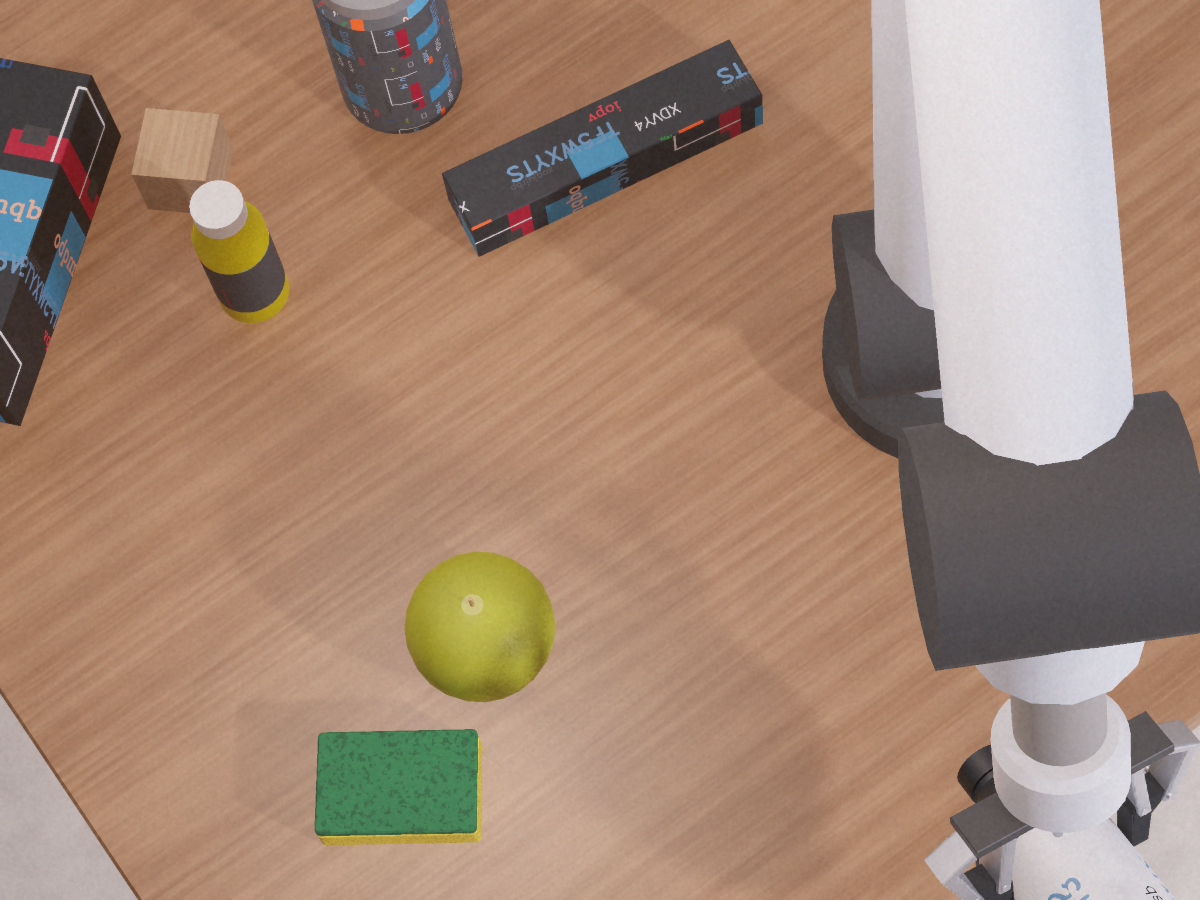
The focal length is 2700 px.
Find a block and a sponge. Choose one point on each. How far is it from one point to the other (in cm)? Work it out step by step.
Block: pixel (179, 157), depth ≈ 158.5 cm
Sponge: pixel (399, 787), depth ≈ 145.1 cm
Gap in the image plane ≈ 38.0 cm
Depth gap = 158.5 - 145.1 = 13.4 cm
Straight-line distance = sqrt(gap in the image plane^2 + depth gap^2) = sqrt(38.0^2 + 13.4^2) = 40.3 cm
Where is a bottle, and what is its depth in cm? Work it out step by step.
Position in the image: (237, 253)
Edge pixels: (203, 266), (270, 236)
Span in the image = sqrt((270 - 203)^2 + (266 - 236)^2) = 73 px
Real span ≈ 4.1 cm
Depth = focal length * real span / span in the image = 2700 * 4.1 / 73 = 151.6 cm
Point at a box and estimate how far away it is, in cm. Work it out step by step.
Position in the image: (604, 147)
Edge pixels: (457, 216), (752, 78)
Span in the image = sqrt((752 - 457)^2 + (216 - 78)^2) = 326 px
Real span ≈ 19.3 cm
Depth = focal length * real span / span in the image = 2700 * 19.3 / 326 = 159.8 cm
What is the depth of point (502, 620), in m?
1.434
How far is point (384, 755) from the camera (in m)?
1.458
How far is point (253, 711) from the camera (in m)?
1.501
